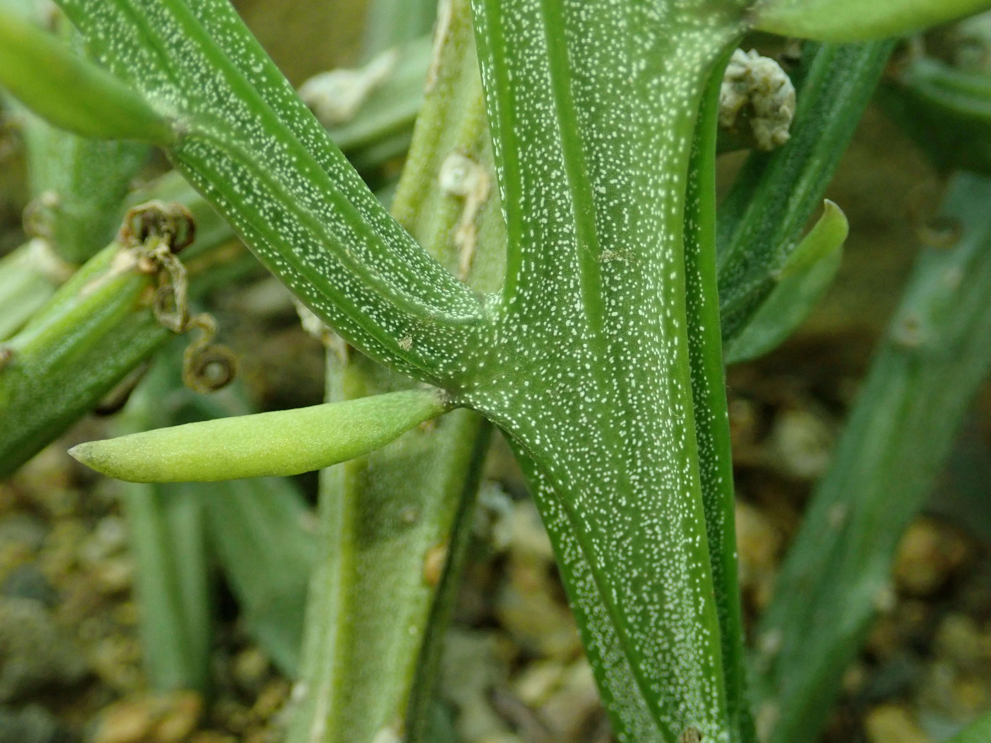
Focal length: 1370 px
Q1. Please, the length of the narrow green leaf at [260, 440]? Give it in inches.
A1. Maybe 1.0in.

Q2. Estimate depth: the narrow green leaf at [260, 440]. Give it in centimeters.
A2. About 9.4cm from the camera.

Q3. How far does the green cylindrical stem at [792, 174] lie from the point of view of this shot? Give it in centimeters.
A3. Estimated at 11.4cm.

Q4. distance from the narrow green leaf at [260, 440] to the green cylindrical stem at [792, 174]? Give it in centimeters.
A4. Estimated: 5.0cm.

